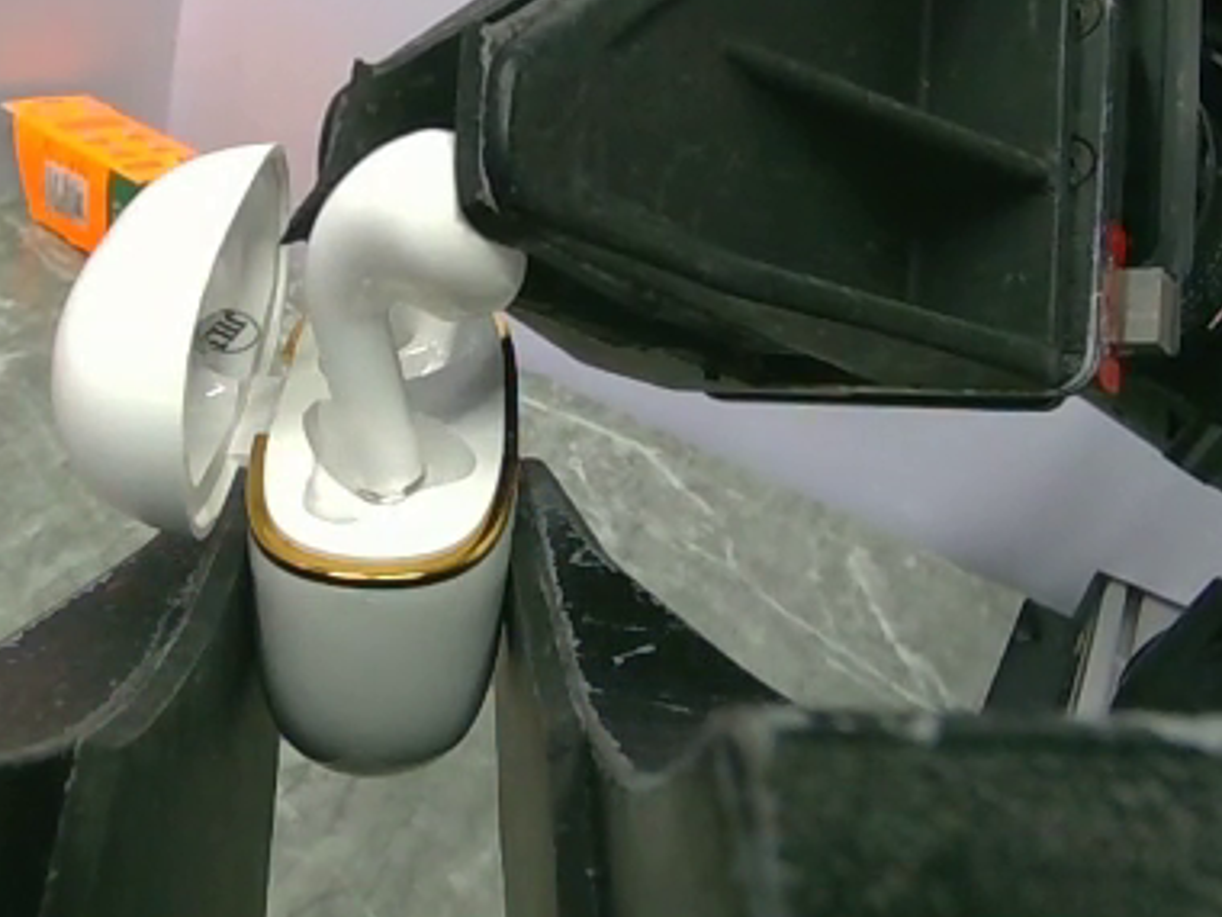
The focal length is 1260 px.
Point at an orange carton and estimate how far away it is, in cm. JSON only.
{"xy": [88, 159], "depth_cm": 79.8}
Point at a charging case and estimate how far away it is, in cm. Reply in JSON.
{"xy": [181, 384], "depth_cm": 9.8}
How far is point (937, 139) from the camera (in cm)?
13.0
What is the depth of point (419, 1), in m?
0.830
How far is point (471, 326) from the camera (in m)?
0.122
